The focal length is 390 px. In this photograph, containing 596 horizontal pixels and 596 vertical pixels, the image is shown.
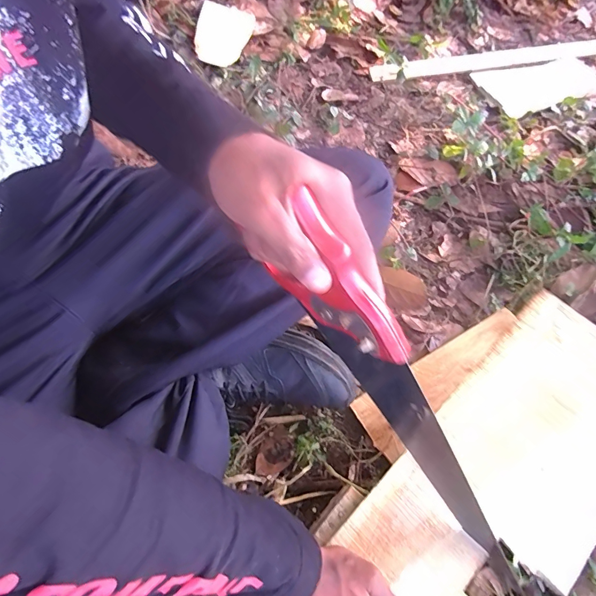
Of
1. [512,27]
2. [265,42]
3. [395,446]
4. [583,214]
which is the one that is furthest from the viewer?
[512,27]

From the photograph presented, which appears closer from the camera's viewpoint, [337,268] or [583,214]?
[337,268]

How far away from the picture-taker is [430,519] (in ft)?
1.29

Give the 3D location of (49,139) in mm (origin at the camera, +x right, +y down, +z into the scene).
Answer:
(-175, -111, 282)

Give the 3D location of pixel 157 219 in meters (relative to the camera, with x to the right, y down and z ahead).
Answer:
(-0.162, -0.090, 0.455)

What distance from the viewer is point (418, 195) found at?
0.75 m

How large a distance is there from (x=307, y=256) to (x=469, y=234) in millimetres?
569

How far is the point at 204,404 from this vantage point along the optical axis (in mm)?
443

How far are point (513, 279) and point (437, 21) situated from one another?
820mm

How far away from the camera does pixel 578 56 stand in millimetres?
1004

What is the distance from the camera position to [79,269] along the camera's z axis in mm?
425

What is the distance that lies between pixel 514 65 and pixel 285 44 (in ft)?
1.88

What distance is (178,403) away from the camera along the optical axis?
0.43 m

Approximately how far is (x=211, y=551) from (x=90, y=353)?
10.41 inches

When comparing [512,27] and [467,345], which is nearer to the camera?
[467,345]

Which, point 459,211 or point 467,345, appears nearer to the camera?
point 467,345

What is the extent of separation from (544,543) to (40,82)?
639 millimetres

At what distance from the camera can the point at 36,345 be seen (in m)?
0.35

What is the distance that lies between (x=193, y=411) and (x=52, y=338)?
159mm

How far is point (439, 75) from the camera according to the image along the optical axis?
3.132ft

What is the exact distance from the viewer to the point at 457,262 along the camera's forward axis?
667 mm

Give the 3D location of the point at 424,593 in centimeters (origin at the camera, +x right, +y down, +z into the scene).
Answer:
(12.3, 28.8, 36.6)

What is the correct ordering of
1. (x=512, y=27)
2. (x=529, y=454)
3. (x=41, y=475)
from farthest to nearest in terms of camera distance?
(x=512, y=27) > (x=529, y=454) > (x=41, y=475)
